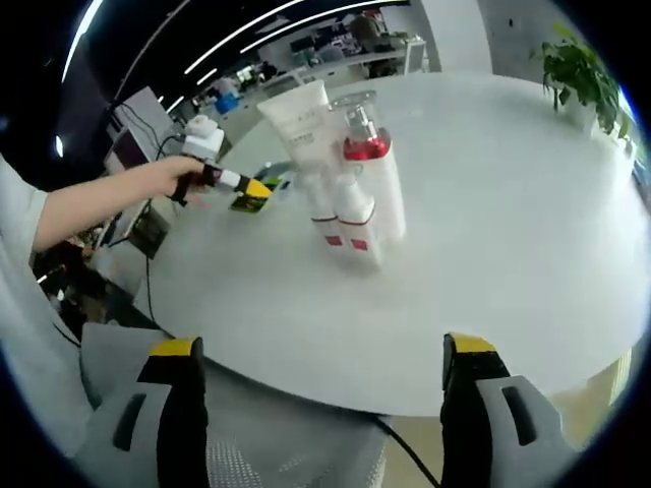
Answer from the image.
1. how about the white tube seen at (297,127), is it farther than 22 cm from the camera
no
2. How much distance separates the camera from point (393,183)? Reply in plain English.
17.9 cm, roughly.
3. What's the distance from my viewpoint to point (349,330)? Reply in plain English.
It's about 20.3 cm away.
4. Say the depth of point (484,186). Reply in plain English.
Estimated at 23.5 cm.
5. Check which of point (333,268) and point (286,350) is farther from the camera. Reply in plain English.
Point (333,268) lies farther out.
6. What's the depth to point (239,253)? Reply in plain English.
Estimated at 34.4 cm.
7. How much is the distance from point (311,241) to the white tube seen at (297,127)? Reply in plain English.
That's roughly 16.3 cm.
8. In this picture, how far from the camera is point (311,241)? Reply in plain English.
About 29.7 cm.
